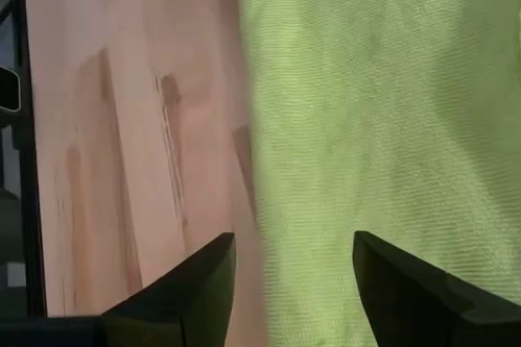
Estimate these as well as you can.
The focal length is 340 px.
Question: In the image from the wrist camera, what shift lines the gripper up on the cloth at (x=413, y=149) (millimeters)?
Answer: Right by 65 millimetres and up by 15 millimetres

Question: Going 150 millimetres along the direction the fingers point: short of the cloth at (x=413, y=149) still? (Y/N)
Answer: N

